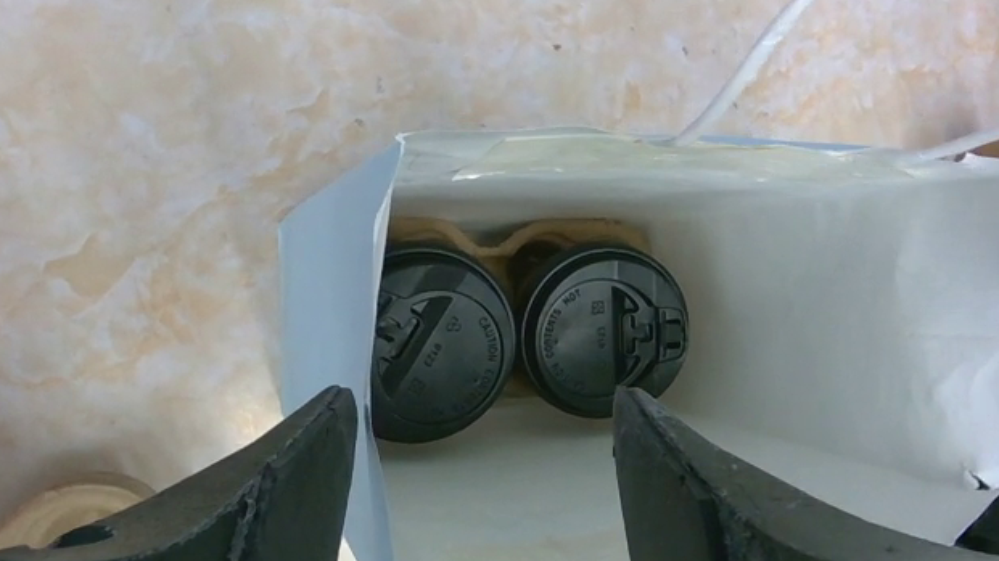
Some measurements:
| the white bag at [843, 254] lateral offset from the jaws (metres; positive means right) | 0.143 |
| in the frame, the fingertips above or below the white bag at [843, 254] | below |
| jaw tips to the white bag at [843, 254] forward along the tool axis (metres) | 0.114 |
